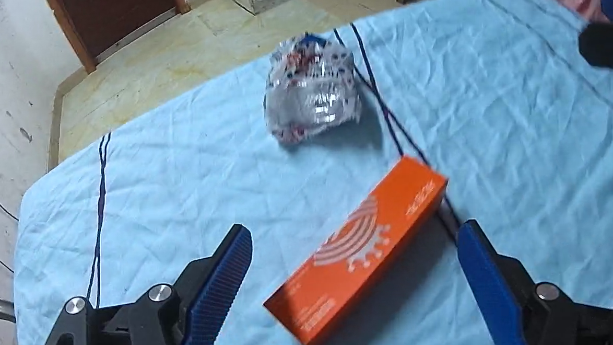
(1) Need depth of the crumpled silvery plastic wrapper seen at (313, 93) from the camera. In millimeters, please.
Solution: That's 177mm.
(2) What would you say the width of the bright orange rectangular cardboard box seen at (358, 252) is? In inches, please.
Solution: Around 0.9in, I'd say.
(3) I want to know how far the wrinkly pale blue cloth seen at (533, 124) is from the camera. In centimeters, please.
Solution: 18.2cm from the camera.
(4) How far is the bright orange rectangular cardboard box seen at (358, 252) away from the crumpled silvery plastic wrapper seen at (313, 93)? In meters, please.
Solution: I'd say 0.095m.
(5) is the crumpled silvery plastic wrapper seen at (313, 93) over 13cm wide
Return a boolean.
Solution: False
